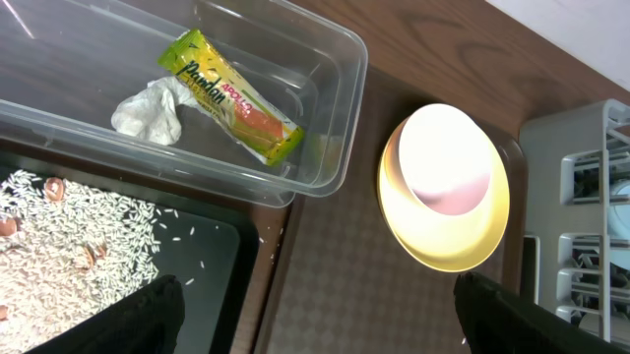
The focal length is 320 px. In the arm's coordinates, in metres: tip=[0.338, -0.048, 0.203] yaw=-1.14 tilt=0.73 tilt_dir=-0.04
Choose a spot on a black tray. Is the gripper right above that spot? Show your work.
Black tray: pixel (221, 245)
Where the gripper would land: (227, 253)
Offset right in the image ≈ -0.006 m
Offset up in the image ≈ 0.007 m
Image right, in the arm's axes = (cos(yaw), sin(yaw)) = (cos(-1.14), sin(-1.14)) = (0.418, -0.909)
Image up, in the arm's axes = (-sin(yaw), cos(yaw)) = (0.909, 0.418)
Move = offset right · image right + offset up · image up = -0.006 · (0.418, -0.909) + 0.007 · (0.909, 0.418) = (0.004, 0.008) m
Goal = tip + move = (0.338, -0.048) + (0.004, 0.008) = (0.342, -0.040) m
Length of the move = √(0.004² + 0.008²) = 0.009 m
Lined up (within 0.02 m)? 0.009 < 0.02, so yes
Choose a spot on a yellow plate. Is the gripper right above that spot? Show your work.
Yellow plate: pixel (451, 241)
Where the gripper would land: (227, 253)
Offset right in the image ≈ 0.252 m
Offset up in the image ≈ 0.012 m
Image right, in the arm's axes = (cos(yaw), sin(yaw)) = (cos(-1.14), sin(-1.14)) = (0.418, -0.909)
Image up, in the arm's axes = (-sin(yaw), cos(yaw)) = (0.909, 0.418)
Move = offset right · image right + offset up · image up = 0.252 · (0.418, -0.909) + 0.012 · (0.909, 0.418) = (0.116, -0.224) m
Goal = tip + move = (0.338, -0.048) + (0.116, -0.224) = (0.454, -0.272) m
Length of the move = √(0.116² + (-0.224)²) = 0.252 m
Lined up (within 0.02 m)? 0.252 ≥ 0.02, so no
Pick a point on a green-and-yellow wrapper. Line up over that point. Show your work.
Green-and-yellow wrapper: pixel (270, 136)
Where the gripper would land: (227, 253)
Offset right in the image ≈ 0.030 m
Offset up in the image ≈ 0.108 m
Image right, in the arm's axes = (cos(yaw), sin(yaw)) = (cos(-1.14), sin(-1.14)) = (0.418, -0.909)
Image up, in the arm's axes = (-sin(yaw), cos(yaw)) = (0.909, 0.418)
Move = offset right · image right + offset up · image up = 0.030 · (0.418, -0.909) + 0.108 · (0.909, 0.418) = (0.111, 0.018) m
Goal = tip + move = (0.338, -0.048) + (0.111, 0.018) = (0.449, -0.030) m
Length of the move = √(0.111² + 0.018²) = 0.112 m
Already lined up (within 0.02 m)? 0.112 ≥ 0.02, so no
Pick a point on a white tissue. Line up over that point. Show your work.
White tissue: pixel (145, 119)
Where the gripper would land: (227, 253)
Offset right in the image ≈ -0.074 m
Offset up in the image ≈ 0.103 m
Image right, in the arm's axes = (cos(yaw), sin(yaw)) = (cos(-1.14), sin(-1.14)) = (0.418, -0.909)
Image up, in the arm's axes = (-sin(yaw), cos(yaw)) = (0.909, 0.418)
Move = offset right · image right + offset up · image up = -0.074 · (0.418, -0.909) + 0.103 · (0.909, 0.418) = (0.063, 0.110) m
Goal = tip + move = (0.338, -0.048) + (0.063, 0.110) = (0.401, 0.062) m
Length of the move = √(0.063² + 0.110²) = 0.127 m
Already lined up (within 0.02 m)? 0.127 ≥ 0.02, so no
